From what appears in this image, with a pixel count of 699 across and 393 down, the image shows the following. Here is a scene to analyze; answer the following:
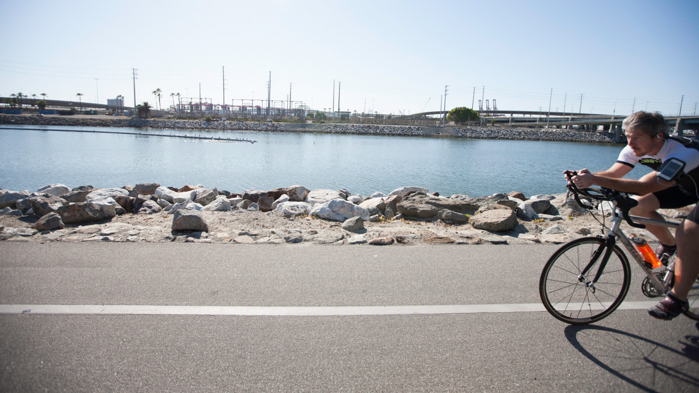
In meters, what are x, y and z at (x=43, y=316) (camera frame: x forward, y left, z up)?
(3.21, 2.66, -1.04)

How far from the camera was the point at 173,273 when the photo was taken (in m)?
4.18

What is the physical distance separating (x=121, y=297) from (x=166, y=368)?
140cm

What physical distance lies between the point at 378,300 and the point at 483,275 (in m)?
1.42

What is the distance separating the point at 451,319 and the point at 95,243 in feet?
15.9

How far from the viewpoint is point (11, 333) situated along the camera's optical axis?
295cm

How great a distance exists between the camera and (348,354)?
9.12 feet

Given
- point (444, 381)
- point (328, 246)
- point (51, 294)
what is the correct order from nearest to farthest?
point (444, 381) → point (51, 294) → point (328, 246)

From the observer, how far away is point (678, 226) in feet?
9.93

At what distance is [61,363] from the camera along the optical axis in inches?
103

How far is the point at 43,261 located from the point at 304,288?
324cm

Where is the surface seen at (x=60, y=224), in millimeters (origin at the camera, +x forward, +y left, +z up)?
(6039, 4733, -458)

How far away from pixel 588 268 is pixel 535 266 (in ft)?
4.15

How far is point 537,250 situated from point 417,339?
312 cm

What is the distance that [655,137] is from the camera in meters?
3.16

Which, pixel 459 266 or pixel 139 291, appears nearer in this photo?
pixel 139 291

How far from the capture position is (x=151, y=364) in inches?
104

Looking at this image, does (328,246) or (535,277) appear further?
(328,246)

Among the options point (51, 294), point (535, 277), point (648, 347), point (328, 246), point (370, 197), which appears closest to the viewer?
point (648, 347)

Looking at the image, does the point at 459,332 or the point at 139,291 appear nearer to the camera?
the point at 459,332

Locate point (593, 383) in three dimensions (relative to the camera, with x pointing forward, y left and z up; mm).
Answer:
(2541, -1686, -1294)

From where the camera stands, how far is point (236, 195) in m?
14.2

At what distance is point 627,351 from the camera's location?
9.52 ft
